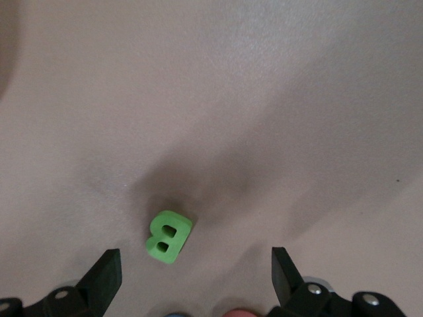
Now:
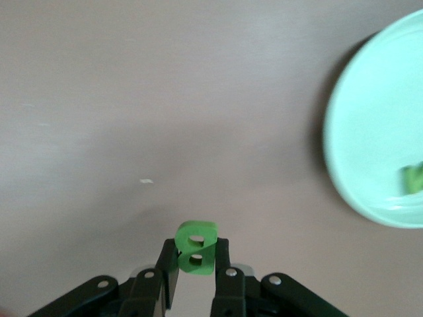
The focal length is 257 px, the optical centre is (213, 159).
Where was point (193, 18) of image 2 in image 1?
out of view
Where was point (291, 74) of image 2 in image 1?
out of view
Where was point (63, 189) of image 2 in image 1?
[289, 61]
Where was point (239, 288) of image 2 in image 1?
on the gripper
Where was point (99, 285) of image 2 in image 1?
on the gripper
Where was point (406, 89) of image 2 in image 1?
out of view
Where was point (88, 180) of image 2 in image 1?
[324, 27]
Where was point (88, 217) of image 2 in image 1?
[338, 94]
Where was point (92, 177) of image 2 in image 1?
[329, 19]
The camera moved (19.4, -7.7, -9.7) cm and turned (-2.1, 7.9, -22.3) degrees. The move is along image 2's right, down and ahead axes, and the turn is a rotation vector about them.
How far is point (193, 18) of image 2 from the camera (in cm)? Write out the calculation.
Match in image 1: out of view, so can't triangulate
Estimated depth ≈ 22.4 cm
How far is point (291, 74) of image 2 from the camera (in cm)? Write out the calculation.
Match in image 1: out of view, so can't triangulate
Estimated depth ≈ 23.7 cm
